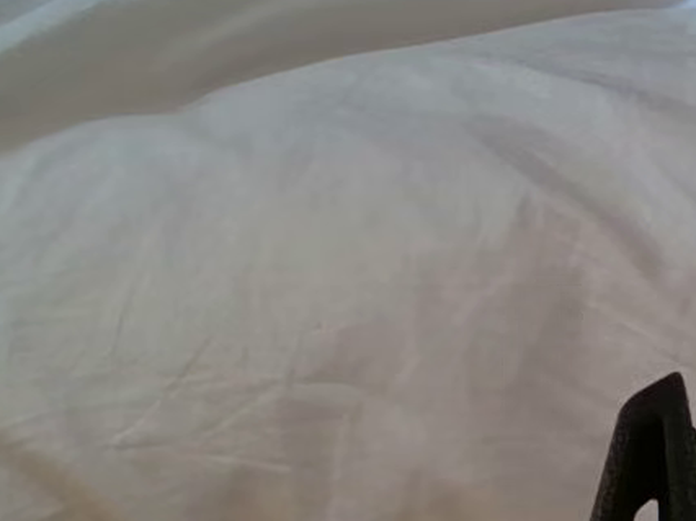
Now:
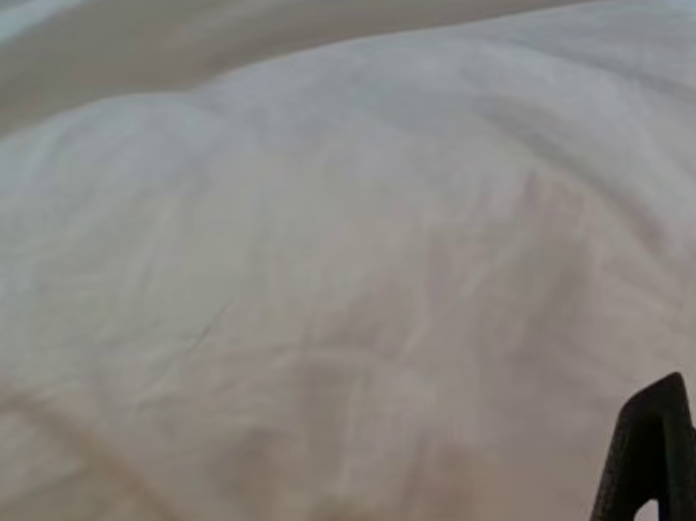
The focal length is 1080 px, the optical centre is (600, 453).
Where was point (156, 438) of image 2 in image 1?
[135, 480]
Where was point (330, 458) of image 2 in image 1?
[317, 499]
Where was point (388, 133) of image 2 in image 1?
[376, 156]
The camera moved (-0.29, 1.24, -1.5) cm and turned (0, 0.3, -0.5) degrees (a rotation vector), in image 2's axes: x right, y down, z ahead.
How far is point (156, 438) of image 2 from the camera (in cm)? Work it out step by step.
Match in image 1: (135, 480)
Lens distortion: small
Corrected for the turn = (135, 480) rotated by (0, -0.3, 0.5) degrees = (128, 476)
Shift in y = 476 - 438 = 38 px
Pixels from centre = 476 - 453 = 23 px
Depth = (focal length * move down - pixels from centre * move ahead) / shift = (1080 * 1.24 - 23 * (-1.5)) / 38 = (1339.2 - (-34.5)) / 38 = 1373.7 / 38 = 36.1 cm
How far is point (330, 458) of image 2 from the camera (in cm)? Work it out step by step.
Match in image 1: (317, 499)
Lens distortion: small
Corrected for the turn = (317, 499) rotated by (0, -0.3, 0.5) degrees = (311, 497)
Shift in y = 497 - 458 = 39 px
Pixels from centre = 497 - 453 = 44 px
Depth = (focal length * move down - pixels from centre * move ahead) / shift = (1080 * 1.24 - 44 * (-1.5)) / 39 = (1339.2 - (-66)) / 39 = 1405.2 / 39 = 36.0 cm
